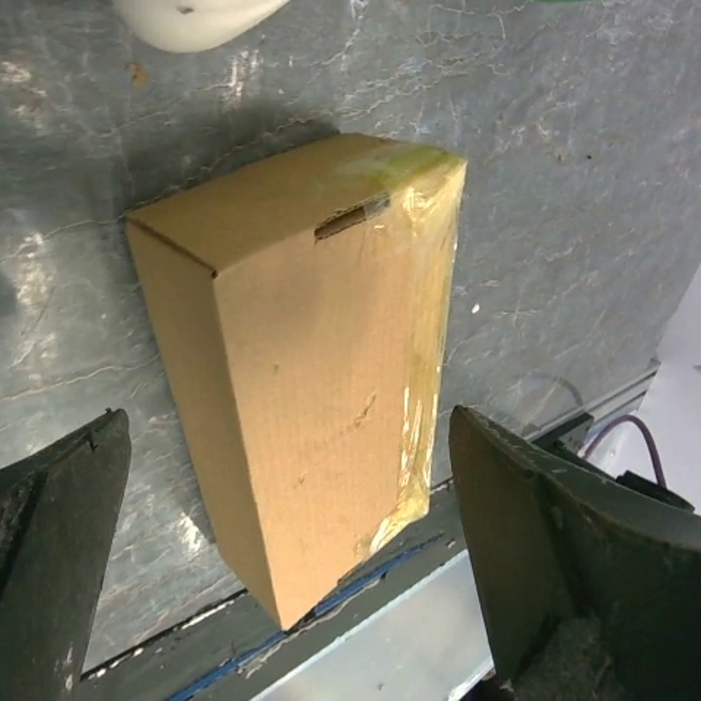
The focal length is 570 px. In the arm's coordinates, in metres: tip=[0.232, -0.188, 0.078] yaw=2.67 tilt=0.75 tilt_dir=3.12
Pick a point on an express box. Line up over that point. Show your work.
Express box: pixel (317, 365)
Going straight down, the gripper lands at: (244, 393)
Error right in the image ~ 0.027 m
Error up in the image ~ -0.003 m
Image right, in the arm's axes = (cos(yaw), sin(yaw)) = (cos(2.67), sin(2.67)) = (-0.891, 0.454)
Image up, in the arm's axes = (-sin(yaw), cos(yaw)) = (-0.454, -0.891)
Move = error right * image right + error up * image up = 0.027 * (-0.891, 0.454) + (-0.003) * (-0.454, -0.891) = (-0.023, 0.015) m
Goal = tip + move = (0.232, -0.188) + (-0.023, 0.015) = (0.209, -0.173) m
Distance to move = sqrt((-0.023)**2 + 0.015**2) = 0.027 m
Lined up already (within 0.02 m)? 0.027 >= 0.02, so no
